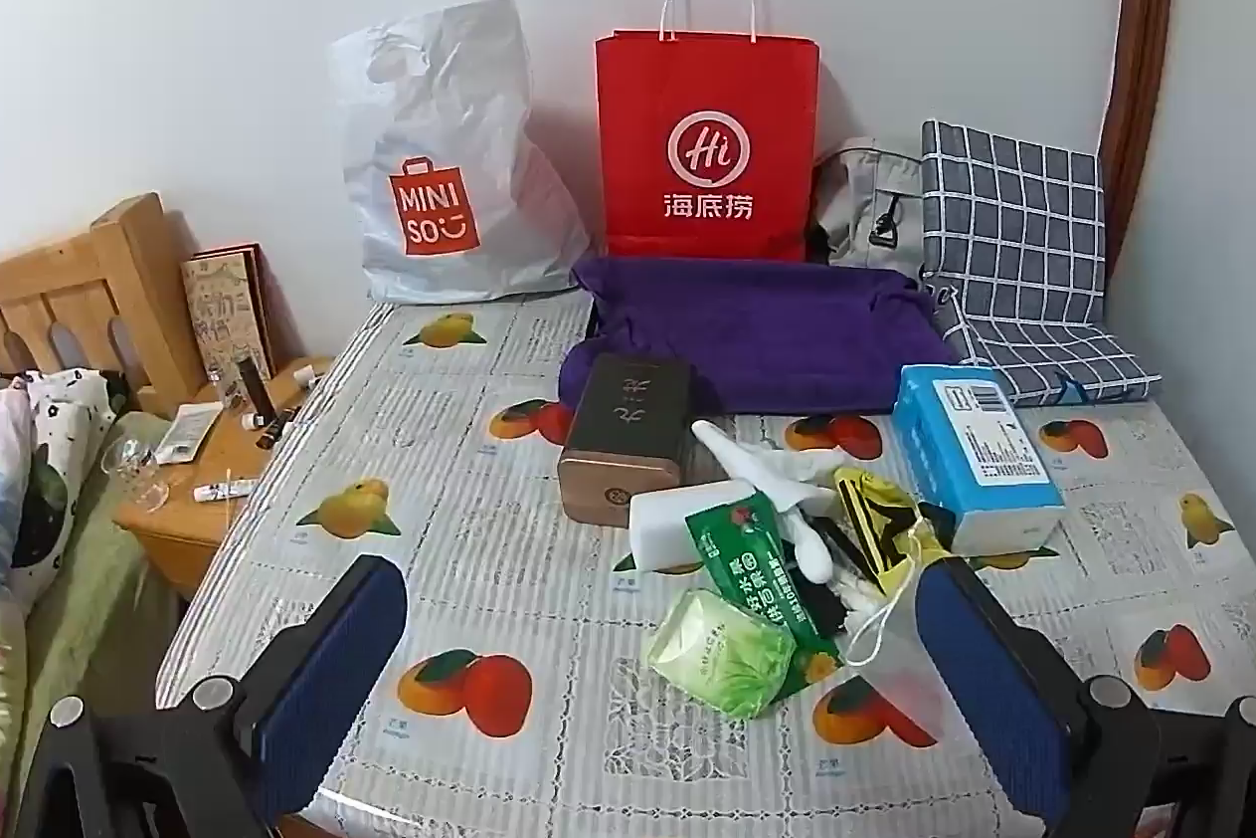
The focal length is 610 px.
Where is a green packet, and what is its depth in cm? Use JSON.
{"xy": [735, 537], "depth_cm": 36.7}
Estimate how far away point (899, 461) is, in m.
0.47
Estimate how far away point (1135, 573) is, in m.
0.36
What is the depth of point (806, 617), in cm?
34.3
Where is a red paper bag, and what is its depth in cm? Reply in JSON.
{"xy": [708, 119], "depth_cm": 58.8}
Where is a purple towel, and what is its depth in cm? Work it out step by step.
Location: (769, 335)
Opposite edges: (594, 332), (946, 344)
Size in pixels = √((946 − 594)² + (344 − 332)²) = 352 px
Actual size ≈ 34.2 cm
Depth = focal length × actual size / size in pixels = 610 × 34.2 / 352 = 59.3 cm
